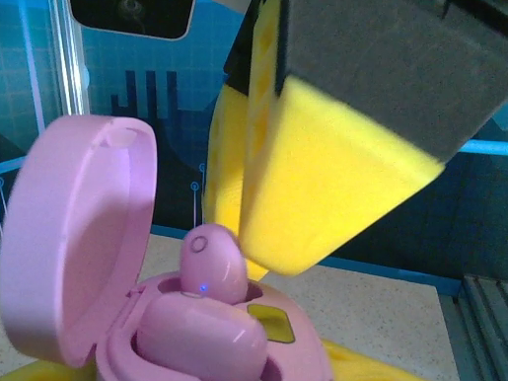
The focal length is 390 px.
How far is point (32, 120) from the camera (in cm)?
69.7
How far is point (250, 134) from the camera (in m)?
0.090
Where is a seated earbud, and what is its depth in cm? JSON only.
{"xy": [213, 271], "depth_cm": 7.9}
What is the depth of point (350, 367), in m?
0.078
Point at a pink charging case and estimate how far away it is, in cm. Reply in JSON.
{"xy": [51, 240], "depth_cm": 5.9}
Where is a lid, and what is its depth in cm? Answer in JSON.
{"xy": [57, 321], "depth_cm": 6.1}
